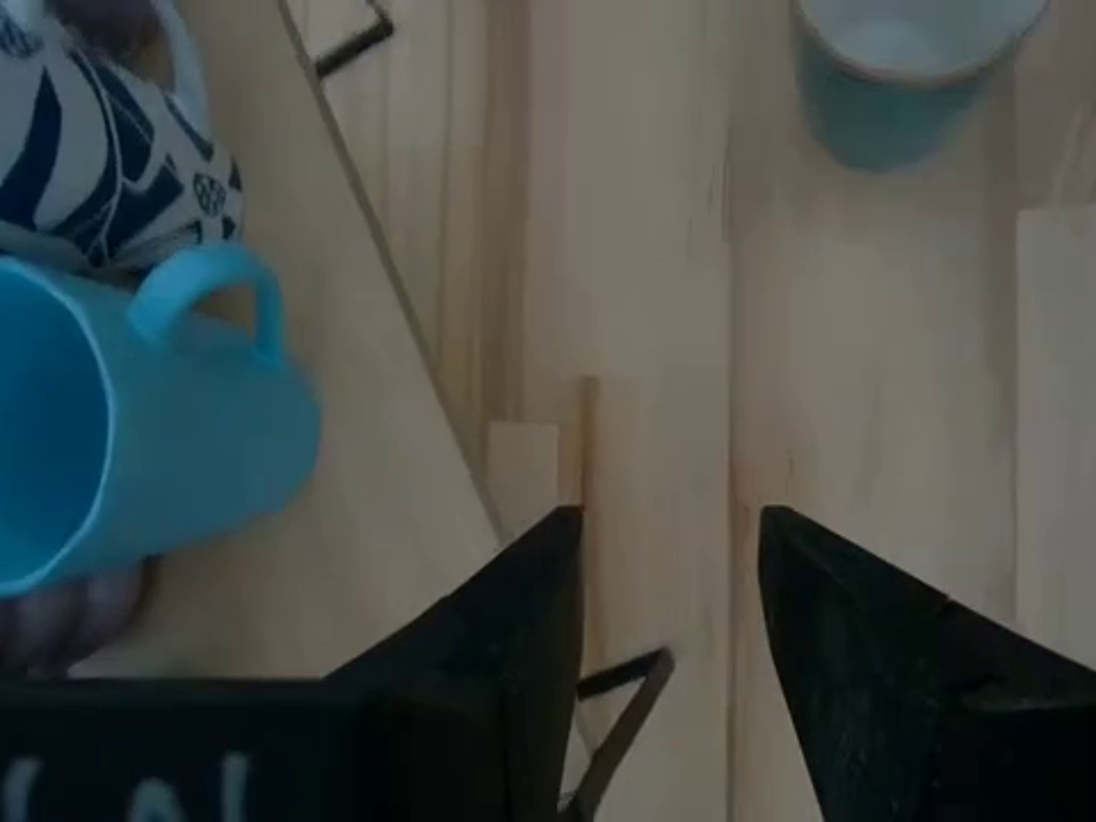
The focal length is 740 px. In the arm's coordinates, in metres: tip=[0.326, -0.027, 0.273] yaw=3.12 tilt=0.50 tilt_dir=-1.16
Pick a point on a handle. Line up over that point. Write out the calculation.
Handle: pixel (213, 266)
Spot straight below the gripper: (764, 510)
Gap right in the image: about -0.132 m
Gap up in the image: about 0.068 m
Image right, in the arm's axes = (cos(yaw), sin(yaw)) = (cos(3.12), sin(3.12)) = (-1.000, 0.022)
Image up, in the arm's axes = (-sin(yaw), cos(yaw)) = (-0.022, -1.000)
Move = gap right * image right + gap up * image up = -0.132 * (-1.000, 0.022) + 0.068 * (-0.022, -1.000) = (0.131, -0.071) m
New position = tip + move = (0.326, -0.027) + (0.131, -0.071) = (0.457, -0.098) m
Distance to move = sqrt(0.131^2 + (-0.071)^2) = 0.149 m
Lined up before the move (within 0.02 m)? 0.149 >= 0.02, so no
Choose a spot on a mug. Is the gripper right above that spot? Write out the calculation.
Mug: pixel (117, 487)
Spot straight below the gripper: (764, 510)
Gap right in the image: about -0.149 m
Gap up in the image: about 0.010 m
Image right, in the arm's axes = (cos(yaw), sin(yaw)) = (cos(3.12), sin(3.12)) = (-1.000, 0.022)
Image up, in the arm's axes = (-sin(yaw), cos(yaw)) = (-0.022, -1.000)
Move = gap right * image right + gap up * image up = -0.149 * (-1.000, 0.022) + 0.010 * (-0.022, -1.000) = (0.149, -0.013) m
New position = tip + move = (0.326, -0.027) + (0.149, -0.013) = (0.475, -0.040) m
Distance to move = sqrt(0.149^2 + (-0.013)^2) = 0.150 m
Lined up (within 0.02 m)? 0.150 >= 0.02, so no
